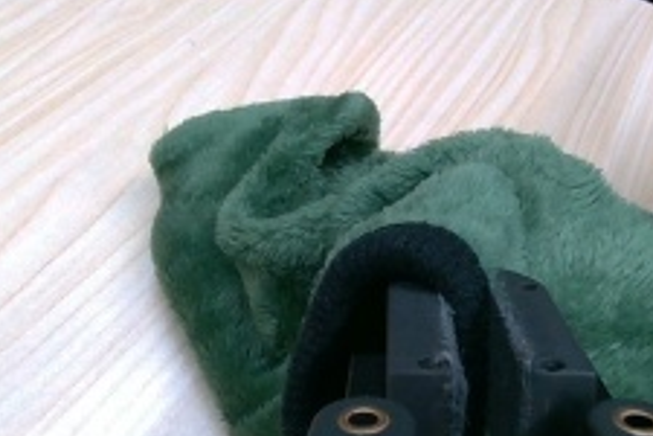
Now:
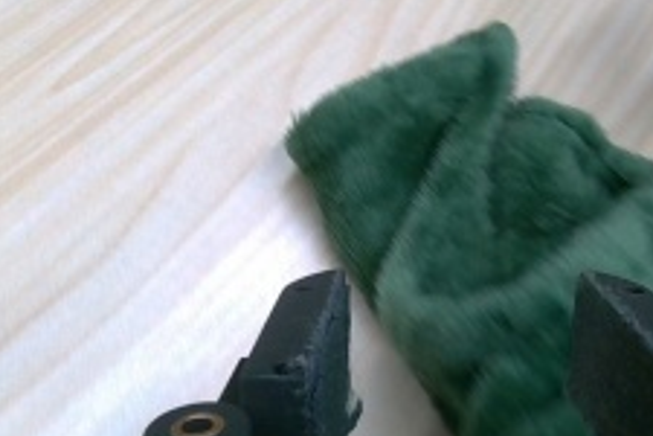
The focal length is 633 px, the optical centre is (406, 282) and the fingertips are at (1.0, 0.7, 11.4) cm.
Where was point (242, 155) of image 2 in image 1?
[113, 186]
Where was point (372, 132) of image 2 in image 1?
[225, 136]
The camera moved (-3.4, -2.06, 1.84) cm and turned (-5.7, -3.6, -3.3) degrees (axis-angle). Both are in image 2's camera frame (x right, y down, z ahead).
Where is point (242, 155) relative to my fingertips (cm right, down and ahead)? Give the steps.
Same point in image 1: (113, 186)
Lens distortion: small
Corrected for the turn = (113, 186) rotated by (5.7, 3.6, 3.3) degrees = (162, 108)
Parallax in x = 162 - 242 = -80 px
Pixels from centre = 162 - 406 = -244 px
Depth = (focal length * move right - pixels from centre * move ahead) / parallax = (633 * (-3.4) - (-244) * 1.84) / (-80) = (-2152.2 - (-448.96)) / (-80) = -1703.24 / (-80) = 21.3 cm
Right of the camera = (x - centre x) * depth / focal length = (242 - 406) * 21.3 / 633 = -5.5 cm
Down from the camera = (y - centre y) * depth / focal length = (155 - 282) * 21.3 / 633 = -4.3 cm
From the fingertips = (right, down, depth) - fingertips = (-5.5, -4.3, 21.3) - (1.0, 0.7, 11.4) = (-6.5, -5.0, 9.9) cm
Would the fingertips close on that exact spot? no
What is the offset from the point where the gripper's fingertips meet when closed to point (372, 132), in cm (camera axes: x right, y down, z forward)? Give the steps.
Same point in image 1: (225, 136)
Lens distortion: small
Corrected for the turn = (225, 136) rotated by (5.7, 3.6, 3.3) degrees = (273, 61)
Parallax in x = 273 - 372 = -99 px
Pixels from centre = 273 - 406 = -133 px
Depth = (focal length * move right - pixels from centre * move ahead) / parallax = (633 * (-3.4) - (-133) * 1.84) / (-99) = (-2152.2 - (-244.72)) / (-99) = -1907.48 / (-99) = 19.3 cm
Right of the camera = (x - centre x) * depth / focal length = (372 - 406) * 19.3 / 633 = -1.0 cm
Down from the camera = (y - centre y) * depth / focal length = (132 - 282) * 19.3 / 633 = -4.6 cm
From the fingertips = (right, down, depth) - fingertips = (-1.0, -4.6, 19.3) - (1.0, 0.7, 11.4) = (-2.0, -5.3, 7.9) cm
Would the fingertips close on that exact spot? no
